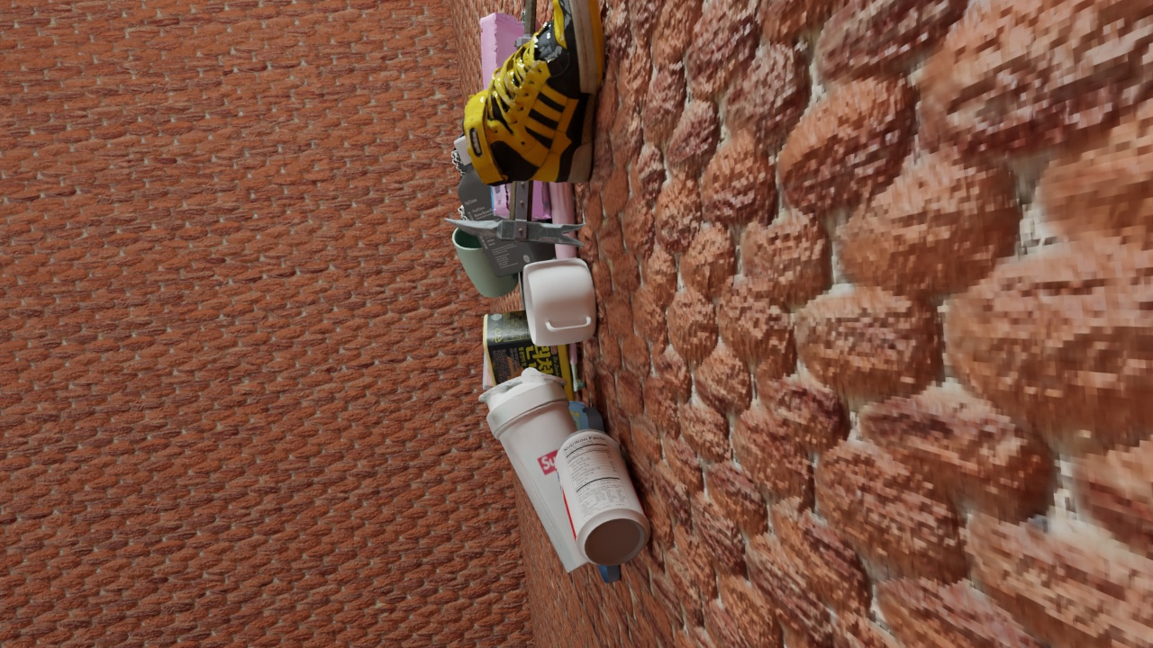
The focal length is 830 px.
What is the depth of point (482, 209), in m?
0.977
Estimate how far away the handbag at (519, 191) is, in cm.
107.0
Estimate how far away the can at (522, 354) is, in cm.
107.0
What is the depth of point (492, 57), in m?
0.902
